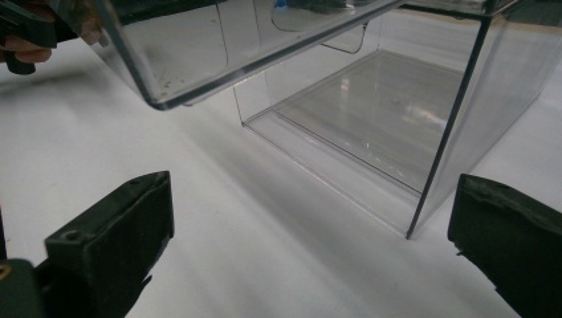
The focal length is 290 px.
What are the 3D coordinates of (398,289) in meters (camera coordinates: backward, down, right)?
(-0.135, 0.062, 0.055)

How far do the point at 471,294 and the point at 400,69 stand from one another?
21.3cm

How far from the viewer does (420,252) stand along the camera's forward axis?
147 millimetres

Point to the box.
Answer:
(370,100)

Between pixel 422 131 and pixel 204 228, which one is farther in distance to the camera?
pixel 422 131

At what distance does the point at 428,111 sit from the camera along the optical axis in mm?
228

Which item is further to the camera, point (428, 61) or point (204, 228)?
point (428, 61)

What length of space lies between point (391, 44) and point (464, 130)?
22.4cm

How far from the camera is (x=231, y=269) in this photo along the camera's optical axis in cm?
15.2

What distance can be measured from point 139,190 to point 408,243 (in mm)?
133

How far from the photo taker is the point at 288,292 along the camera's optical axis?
14.0 centimetres

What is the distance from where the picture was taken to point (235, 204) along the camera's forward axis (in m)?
0.184

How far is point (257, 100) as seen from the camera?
0.270 meters

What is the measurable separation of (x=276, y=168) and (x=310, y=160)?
0.082 ft

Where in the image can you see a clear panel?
(199, 53)

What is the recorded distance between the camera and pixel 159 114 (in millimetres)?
273

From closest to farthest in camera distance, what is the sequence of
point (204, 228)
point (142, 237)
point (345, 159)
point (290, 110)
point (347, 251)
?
point (142, 237), point (347, 251), point (204, 228), point (345, 159), point (290, 110)

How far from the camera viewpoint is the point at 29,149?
0.842ft

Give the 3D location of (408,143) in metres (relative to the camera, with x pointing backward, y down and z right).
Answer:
(-0.204, -0.011, 0.091)
